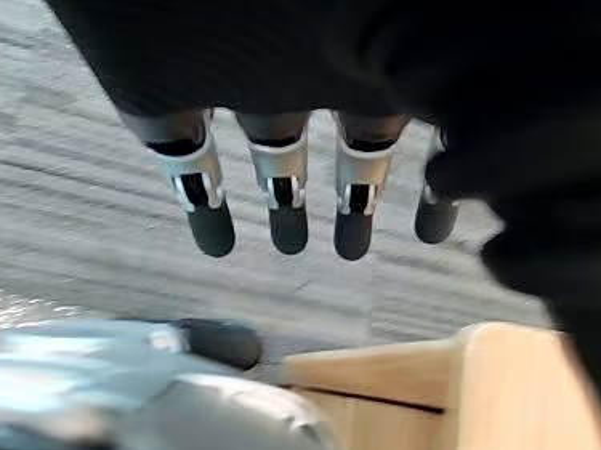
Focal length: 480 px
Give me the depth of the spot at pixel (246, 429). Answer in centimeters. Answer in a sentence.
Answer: The camera sees the spot at pixel (246, 429) at a depth of 19.4 centimeters.
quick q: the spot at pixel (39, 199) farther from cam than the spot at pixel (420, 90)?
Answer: yes
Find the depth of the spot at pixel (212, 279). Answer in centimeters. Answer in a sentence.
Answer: The z-distance from the camera to the spot at pixel (212, 279) is 65.4 centimeters.
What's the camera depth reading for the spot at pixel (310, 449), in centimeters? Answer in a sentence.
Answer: Relative to the camera, the spot at pixel (310, 449) sits at a depth of 19.4 centimeters.
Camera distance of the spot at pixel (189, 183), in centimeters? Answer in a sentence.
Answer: The spot at pixel (189, 183) has a depth from the camera of 14.7 centimeters.
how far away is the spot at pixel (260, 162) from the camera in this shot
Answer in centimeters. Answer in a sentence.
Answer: Looking through the camera, the spot at pixel (260, 162) is about 15.5 centimeters away.
